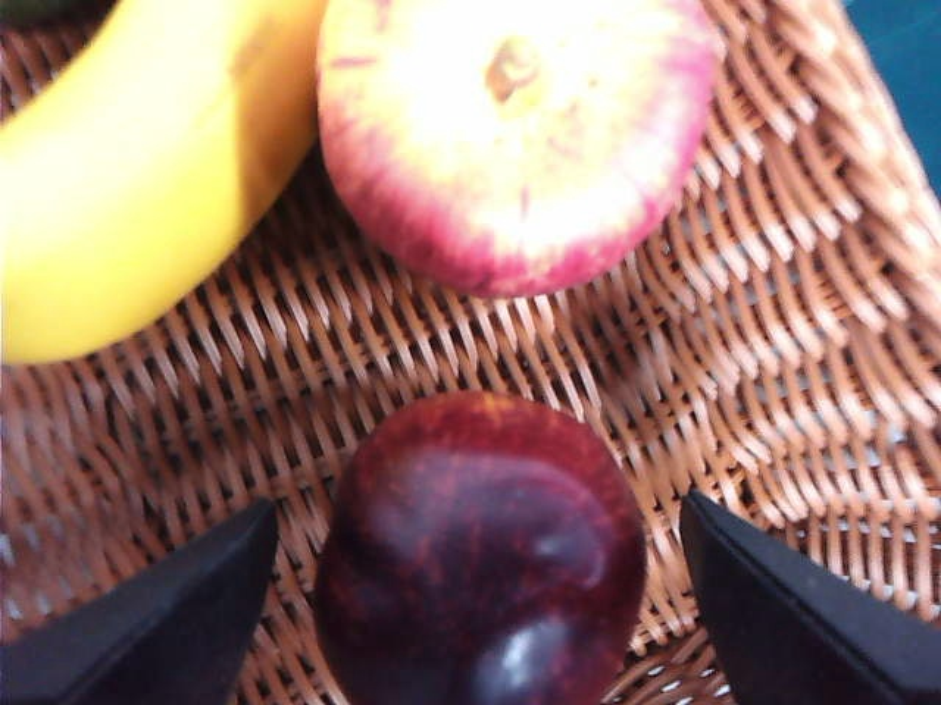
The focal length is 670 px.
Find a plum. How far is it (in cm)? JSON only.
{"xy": [481, 551], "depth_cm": 9.9}
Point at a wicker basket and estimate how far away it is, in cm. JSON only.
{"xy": [765, 338], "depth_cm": 14.8}
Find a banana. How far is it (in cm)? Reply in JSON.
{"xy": [140, 176], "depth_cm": 10.7}
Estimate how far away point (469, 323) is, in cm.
16.6
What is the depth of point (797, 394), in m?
0.147
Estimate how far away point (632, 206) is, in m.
0.106
